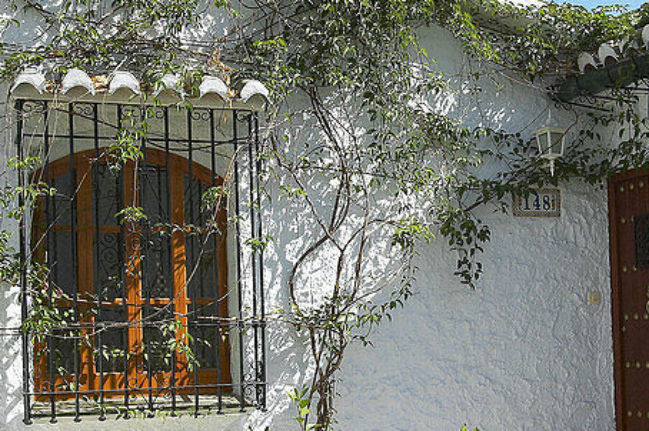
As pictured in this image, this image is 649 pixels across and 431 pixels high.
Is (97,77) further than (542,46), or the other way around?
(542,46)

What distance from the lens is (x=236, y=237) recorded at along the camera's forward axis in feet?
22.1

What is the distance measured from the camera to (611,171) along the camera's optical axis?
743 cm

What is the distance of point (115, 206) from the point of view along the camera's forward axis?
6.73 metres

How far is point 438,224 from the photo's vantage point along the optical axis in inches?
281

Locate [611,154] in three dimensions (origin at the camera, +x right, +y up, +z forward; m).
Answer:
(2.38, 0.50, 7.54)

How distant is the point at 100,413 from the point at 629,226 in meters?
4.53

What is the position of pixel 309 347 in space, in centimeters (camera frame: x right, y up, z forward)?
(-11, -98, 674)

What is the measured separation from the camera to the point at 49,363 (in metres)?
6.14

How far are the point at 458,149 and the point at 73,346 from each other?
325 cm

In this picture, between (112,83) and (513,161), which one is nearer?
(112,83)

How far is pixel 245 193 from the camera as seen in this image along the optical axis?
22.0 ft

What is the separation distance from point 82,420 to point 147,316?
840 mm

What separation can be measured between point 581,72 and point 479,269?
1.75m

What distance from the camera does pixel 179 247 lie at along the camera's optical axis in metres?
6.81

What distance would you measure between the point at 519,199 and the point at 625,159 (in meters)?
0.89

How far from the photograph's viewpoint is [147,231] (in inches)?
262

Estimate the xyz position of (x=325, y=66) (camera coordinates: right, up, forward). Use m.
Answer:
(0.01, 1.08, 6.86)

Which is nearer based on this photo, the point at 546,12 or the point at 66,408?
the point at 66,408

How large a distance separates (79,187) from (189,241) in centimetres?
86

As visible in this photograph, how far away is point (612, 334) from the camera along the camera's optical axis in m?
7.64
